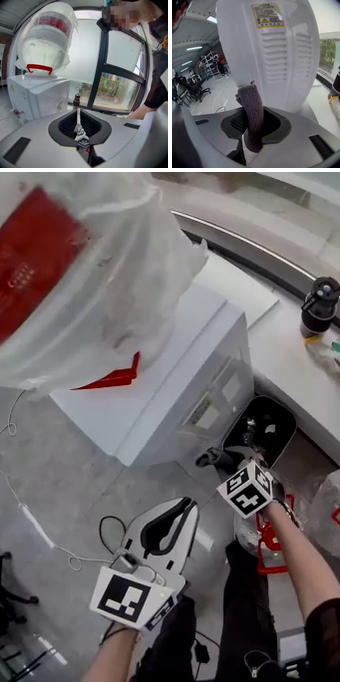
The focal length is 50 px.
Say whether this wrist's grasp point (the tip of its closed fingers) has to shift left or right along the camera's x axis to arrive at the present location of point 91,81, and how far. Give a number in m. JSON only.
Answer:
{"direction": "right", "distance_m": 0.106}

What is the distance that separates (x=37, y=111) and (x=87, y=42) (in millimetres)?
873

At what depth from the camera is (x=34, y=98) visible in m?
0.076

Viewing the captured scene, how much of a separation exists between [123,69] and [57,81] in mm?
808

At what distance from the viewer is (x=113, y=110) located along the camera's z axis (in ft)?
2.561

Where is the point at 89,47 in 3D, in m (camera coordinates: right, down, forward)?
(0.088, -0.526, 0.617)

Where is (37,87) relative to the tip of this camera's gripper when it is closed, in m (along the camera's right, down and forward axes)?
(-0.117, -0.047, -0.011)

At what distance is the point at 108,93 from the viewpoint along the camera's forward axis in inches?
30.17

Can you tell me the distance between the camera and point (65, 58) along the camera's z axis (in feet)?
0.797

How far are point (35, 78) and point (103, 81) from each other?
2.509 ft

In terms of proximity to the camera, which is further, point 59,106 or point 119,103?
point 119,103

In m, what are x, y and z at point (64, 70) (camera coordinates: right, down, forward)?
(-0.294, -0.213, 0.716)

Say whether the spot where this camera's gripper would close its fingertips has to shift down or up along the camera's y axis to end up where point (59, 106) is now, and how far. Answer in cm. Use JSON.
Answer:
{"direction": "down", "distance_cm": 5.3}

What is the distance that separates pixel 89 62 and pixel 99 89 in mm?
434

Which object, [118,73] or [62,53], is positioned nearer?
[62,53]

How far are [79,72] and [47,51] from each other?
569mm

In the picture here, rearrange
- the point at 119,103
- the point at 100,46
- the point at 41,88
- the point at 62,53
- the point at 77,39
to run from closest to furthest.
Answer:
the point at 41,88 < the point at 62,53 < the point at 100,46 < the point at 77,39 < the point at 119,103

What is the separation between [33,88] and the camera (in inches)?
3.37

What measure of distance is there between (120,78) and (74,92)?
2.536ft

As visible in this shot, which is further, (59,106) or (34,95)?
(59,106)

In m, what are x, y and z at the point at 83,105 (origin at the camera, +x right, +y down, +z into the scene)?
(-0.004, 0.342, 0.766)

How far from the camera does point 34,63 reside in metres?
0.129

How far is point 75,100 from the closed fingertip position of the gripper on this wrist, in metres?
0.551

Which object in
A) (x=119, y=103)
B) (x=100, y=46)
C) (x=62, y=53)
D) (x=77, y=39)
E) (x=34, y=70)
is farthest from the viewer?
(x=119, y=103)

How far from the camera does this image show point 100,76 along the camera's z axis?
614 millimetres

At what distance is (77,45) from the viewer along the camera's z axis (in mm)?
627

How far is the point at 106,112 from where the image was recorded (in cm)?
77.3
